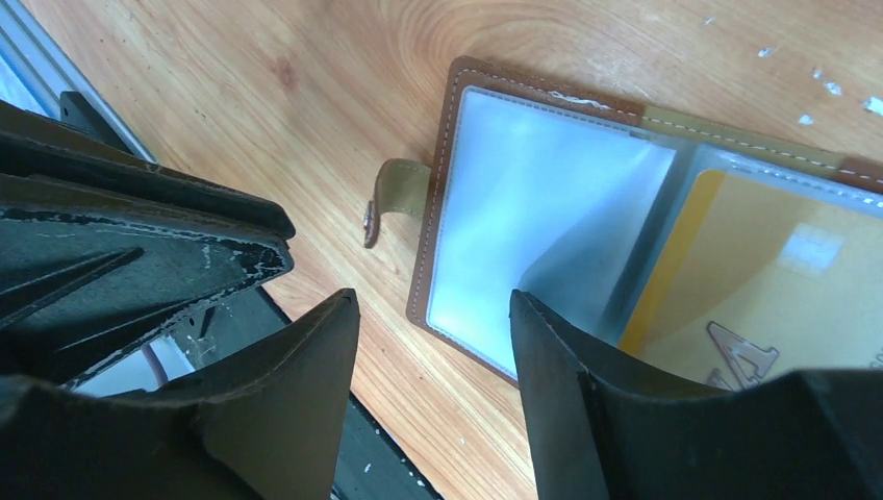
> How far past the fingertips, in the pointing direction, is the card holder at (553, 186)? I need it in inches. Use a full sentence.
Only counting the approach direction, the card holder at (553, 186) is forward of the fingertip plane by 0.7 in.
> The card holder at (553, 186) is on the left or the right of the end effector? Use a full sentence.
The card holder at (553, 186) lies to the gripper's right.
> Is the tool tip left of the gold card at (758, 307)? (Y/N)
Y
